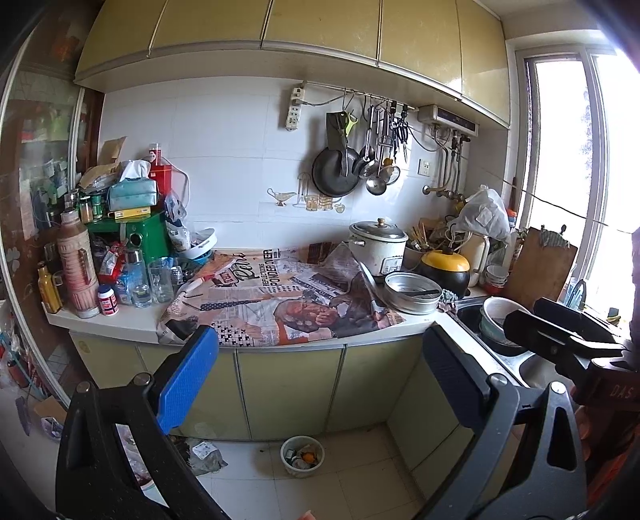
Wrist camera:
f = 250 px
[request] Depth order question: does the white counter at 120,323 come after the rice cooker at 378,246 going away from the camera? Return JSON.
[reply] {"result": false}
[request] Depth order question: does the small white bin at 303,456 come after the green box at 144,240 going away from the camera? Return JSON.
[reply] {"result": true}
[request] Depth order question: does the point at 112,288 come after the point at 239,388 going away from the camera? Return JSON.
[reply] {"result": false}
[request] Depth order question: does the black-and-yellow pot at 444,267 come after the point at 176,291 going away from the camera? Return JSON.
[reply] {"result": true}
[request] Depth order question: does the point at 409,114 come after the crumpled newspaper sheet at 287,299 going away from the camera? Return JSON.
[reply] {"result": true}
